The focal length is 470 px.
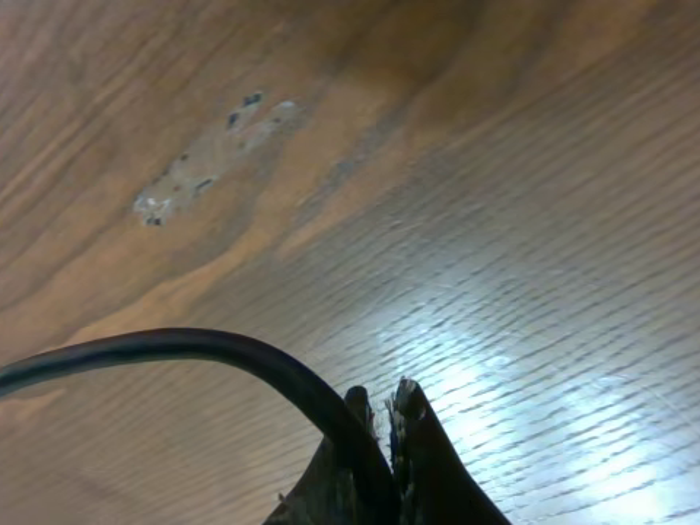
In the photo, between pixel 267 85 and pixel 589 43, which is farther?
pixel 267 85

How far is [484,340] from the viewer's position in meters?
0.174

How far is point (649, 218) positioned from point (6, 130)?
0.247 meters

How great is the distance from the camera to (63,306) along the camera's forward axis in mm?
221

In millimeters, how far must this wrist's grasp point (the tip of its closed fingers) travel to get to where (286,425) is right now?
124

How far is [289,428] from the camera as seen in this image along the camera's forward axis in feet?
0.687

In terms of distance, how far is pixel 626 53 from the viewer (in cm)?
13.6

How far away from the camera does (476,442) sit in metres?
0.188

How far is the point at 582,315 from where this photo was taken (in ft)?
0.531

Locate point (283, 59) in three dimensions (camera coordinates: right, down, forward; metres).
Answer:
(-0.022, -0.070, 0.162)

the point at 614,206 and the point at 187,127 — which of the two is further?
the point at 187,127

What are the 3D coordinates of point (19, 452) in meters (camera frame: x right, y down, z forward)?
(-0.176, 0.102, 0.259)

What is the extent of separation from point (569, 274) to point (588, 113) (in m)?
0.053

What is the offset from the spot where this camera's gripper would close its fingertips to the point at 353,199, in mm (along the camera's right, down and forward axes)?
(-3, -57, 76)

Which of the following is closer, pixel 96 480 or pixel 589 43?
pixel 589 43

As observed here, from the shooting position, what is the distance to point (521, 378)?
0.573 feet

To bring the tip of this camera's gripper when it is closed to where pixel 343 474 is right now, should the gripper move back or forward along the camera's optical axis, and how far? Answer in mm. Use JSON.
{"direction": "back", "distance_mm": 33}

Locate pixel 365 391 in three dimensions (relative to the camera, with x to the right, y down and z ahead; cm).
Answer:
(0.6, 5.2, 19.0)

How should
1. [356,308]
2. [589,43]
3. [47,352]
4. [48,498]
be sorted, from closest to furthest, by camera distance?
[589,43], [356,308], [47,352], [48,498]

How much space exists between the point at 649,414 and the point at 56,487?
0.291 meters

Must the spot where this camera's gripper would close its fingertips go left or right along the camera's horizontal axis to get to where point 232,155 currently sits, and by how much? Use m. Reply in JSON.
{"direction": "left", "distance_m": 0.048}

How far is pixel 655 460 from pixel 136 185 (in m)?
0.226

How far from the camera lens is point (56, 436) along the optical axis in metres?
0.249

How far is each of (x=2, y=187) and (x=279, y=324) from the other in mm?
135

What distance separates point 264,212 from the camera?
18.1 centimetres

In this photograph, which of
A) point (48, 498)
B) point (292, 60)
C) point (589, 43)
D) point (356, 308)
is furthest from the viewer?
point (48, 498)

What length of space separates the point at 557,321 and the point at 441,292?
1.67 inches
